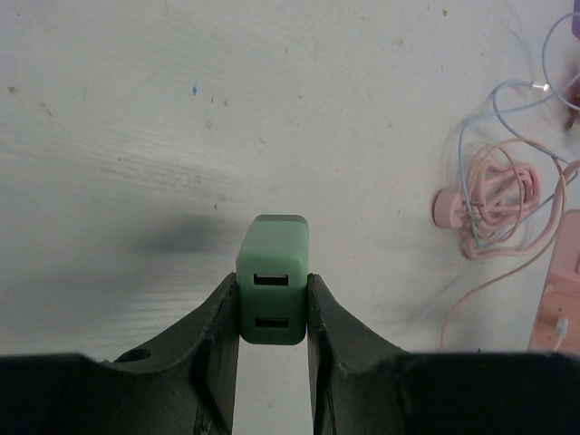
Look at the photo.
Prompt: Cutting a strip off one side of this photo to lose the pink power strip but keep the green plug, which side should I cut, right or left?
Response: right

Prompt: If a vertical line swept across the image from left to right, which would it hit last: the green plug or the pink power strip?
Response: the pink power strip

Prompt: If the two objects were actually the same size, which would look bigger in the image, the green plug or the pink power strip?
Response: the green plug

